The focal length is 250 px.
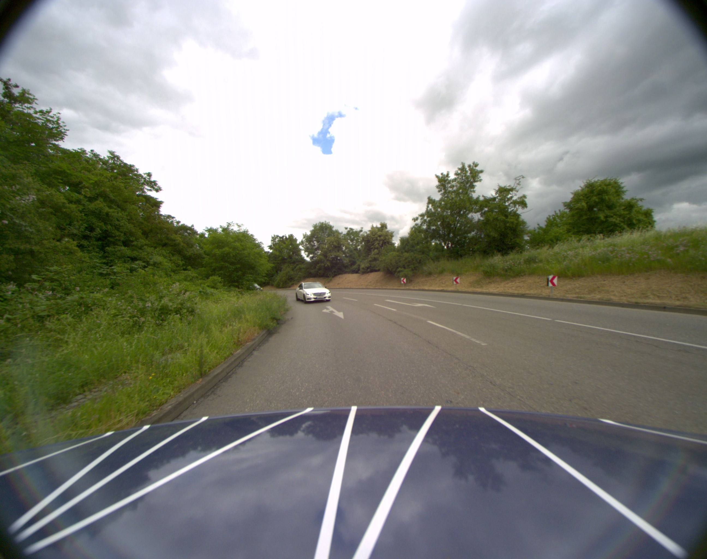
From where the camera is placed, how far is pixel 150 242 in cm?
1431

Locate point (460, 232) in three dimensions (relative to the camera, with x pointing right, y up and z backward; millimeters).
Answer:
(10761, 5108, -25428)

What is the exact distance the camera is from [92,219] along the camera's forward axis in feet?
37.6

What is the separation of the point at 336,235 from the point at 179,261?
78.9 feet

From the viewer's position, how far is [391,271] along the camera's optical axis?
98.8ft

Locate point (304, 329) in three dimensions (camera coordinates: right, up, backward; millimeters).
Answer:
(-1801, -1691, -8887)

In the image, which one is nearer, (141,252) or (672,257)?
(672,257)

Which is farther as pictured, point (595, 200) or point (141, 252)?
point (595, 200)

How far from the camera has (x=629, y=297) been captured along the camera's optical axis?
32.4 feet

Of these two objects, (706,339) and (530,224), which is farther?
(530,224)

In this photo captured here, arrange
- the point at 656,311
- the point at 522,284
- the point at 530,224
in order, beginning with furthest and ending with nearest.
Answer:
the point at 530,224, the point at 522,284, the point at 656,311

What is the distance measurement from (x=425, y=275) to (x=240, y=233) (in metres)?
17.2

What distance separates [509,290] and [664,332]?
33.4ft

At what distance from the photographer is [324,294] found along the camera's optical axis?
1711cm

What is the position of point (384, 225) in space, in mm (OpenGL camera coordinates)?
(4484, 8625, -37854)

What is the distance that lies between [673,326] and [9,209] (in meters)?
15.3

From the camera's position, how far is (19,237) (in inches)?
213

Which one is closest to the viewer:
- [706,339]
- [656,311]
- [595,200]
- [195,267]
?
[706,339]

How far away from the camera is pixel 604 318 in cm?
752

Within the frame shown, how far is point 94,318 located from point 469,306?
1263 centimetres

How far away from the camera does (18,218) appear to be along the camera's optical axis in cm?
546

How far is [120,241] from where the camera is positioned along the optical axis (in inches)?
475

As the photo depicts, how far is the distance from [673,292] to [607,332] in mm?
6185
